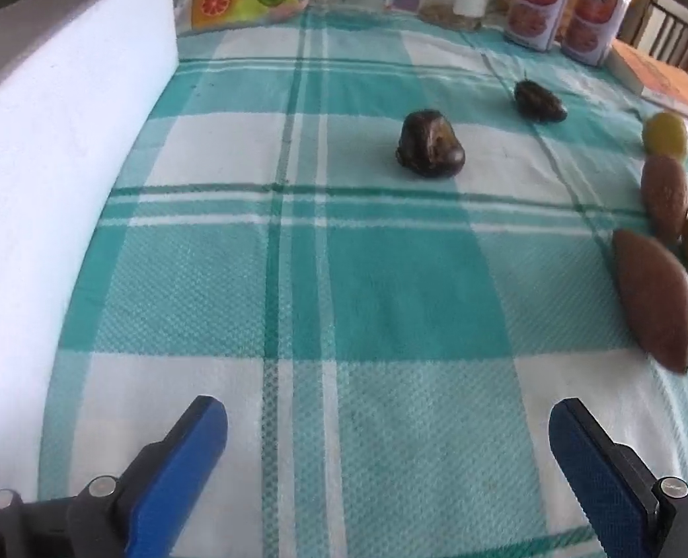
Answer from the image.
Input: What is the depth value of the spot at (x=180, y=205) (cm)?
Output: 19.7 cm
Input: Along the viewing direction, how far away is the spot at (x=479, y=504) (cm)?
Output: 12.2 cm
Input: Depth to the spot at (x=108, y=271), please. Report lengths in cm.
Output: 17.1 cm
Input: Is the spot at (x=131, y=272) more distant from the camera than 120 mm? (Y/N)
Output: Y
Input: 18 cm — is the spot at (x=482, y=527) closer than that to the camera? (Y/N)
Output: Y
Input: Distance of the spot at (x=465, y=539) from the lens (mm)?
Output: 114 mm
